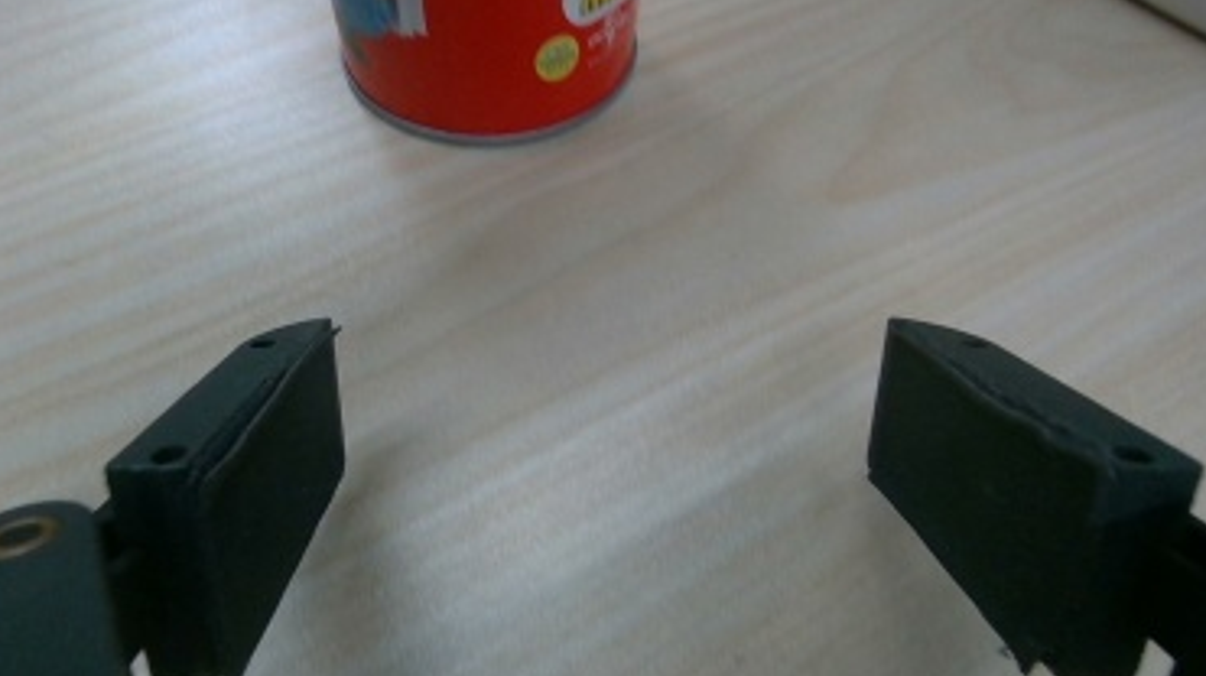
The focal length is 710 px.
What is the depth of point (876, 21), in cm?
17.9
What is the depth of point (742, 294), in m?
0.13
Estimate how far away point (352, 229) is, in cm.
13.9
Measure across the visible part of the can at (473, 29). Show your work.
True span: about 6.0 cm
Endpoints: (339, 29), (635, 29)
Apparent span = 635 - 339 = 296 px
